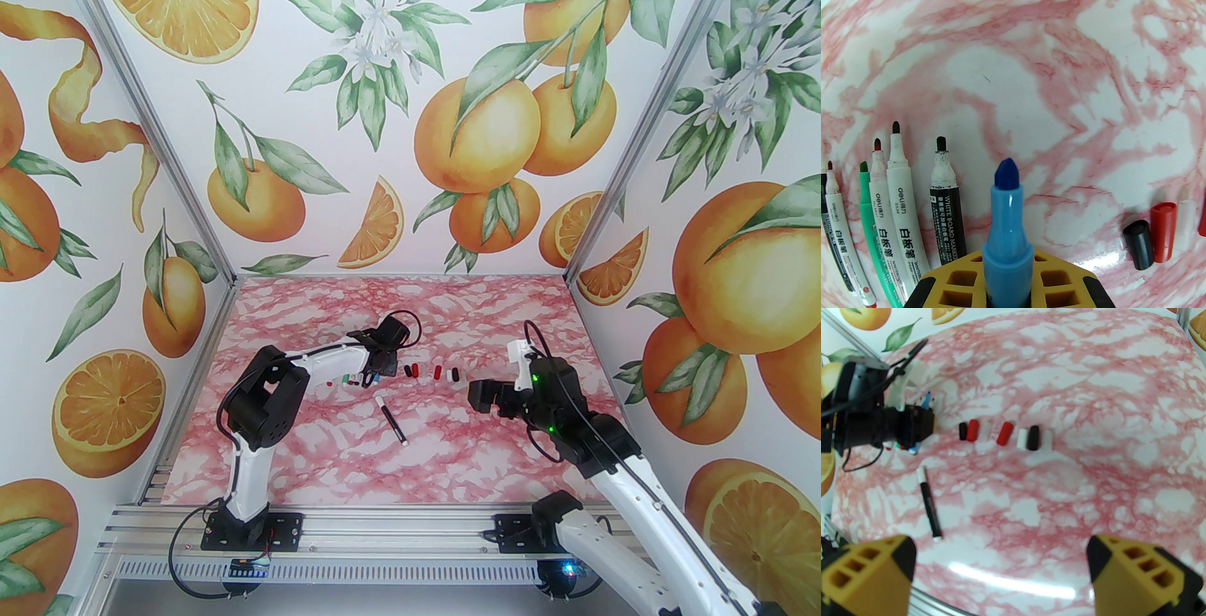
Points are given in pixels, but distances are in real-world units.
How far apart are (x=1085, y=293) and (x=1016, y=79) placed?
0.105m

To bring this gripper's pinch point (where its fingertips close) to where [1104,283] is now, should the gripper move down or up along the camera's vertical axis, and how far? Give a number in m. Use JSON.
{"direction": "down", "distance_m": 0.038}

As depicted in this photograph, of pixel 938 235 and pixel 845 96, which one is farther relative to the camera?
pixel 845 96

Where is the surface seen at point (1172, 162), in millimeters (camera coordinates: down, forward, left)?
(5, 98, -107)

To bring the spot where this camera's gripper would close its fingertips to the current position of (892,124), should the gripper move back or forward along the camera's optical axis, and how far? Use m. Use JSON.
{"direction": "forward", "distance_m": 0.018}

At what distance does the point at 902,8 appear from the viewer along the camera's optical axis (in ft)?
0.369

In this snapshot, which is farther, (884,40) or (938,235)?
(884,40)

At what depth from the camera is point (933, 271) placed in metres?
0.067

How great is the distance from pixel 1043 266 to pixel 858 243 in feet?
0.458

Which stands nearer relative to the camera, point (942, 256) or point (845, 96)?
point (942, 256)

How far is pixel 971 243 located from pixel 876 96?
114 millimetres

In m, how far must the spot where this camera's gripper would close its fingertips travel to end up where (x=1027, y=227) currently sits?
0.021

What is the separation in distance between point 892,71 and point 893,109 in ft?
0.093

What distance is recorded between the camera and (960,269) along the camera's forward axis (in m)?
0.069

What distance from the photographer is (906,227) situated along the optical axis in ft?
0.309

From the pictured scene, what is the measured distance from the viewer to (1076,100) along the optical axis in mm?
103

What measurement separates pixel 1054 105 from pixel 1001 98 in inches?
1.11

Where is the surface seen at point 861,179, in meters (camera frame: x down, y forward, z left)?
(0.015, 0.101, 0.092)

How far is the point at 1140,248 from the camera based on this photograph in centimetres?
8.7

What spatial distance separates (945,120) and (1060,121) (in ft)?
0.203

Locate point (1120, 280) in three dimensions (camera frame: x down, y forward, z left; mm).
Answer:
(85, 99, -76)

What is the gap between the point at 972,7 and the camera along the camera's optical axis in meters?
0.108

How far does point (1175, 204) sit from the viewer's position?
3.47 inches

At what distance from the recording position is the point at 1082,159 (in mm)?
102

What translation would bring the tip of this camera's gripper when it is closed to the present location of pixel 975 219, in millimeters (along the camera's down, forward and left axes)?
(-11, 14, 12)
